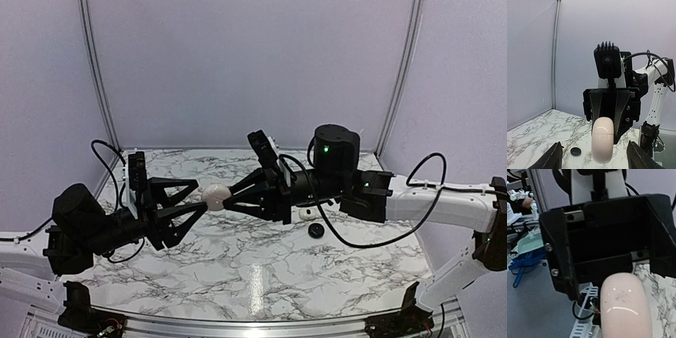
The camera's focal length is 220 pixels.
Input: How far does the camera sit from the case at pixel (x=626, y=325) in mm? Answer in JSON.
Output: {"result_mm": 78}
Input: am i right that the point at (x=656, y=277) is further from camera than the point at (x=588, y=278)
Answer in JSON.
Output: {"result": true}
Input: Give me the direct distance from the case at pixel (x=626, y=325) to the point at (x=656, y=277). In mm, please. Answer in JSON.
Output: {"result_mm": 567}
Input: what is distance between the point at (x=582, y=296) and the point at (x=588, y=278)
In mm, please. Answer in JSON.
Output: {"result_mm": 441}
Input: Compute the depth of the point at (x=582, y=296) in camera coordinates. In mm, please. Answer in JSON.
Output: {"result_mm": 623}
